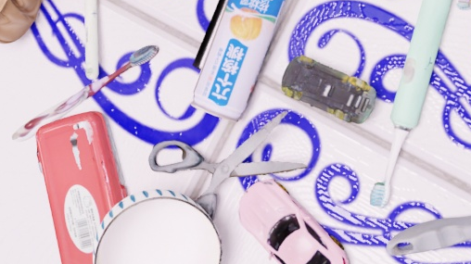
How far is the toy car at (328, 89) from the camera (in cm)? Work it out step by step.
Endpoints: (285, 70), (372, 109)
Real size ~ 9.0 cm
Size in the image = sqrt((372 - 285)**2 + (109 - 70)**2) = 95 px
Focal length ~ 850 px
Depth = focal length * real size / size in the image = 850 * 9.0 / 95 = 80.5 cm
